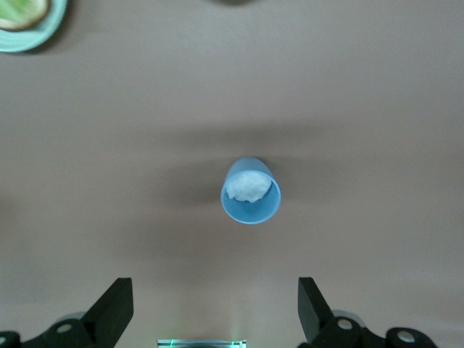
Which one is the hand closer to, the greyer blue cup located at (250, 191) or the green plate located at (30, 32)?

the greyer blue cup

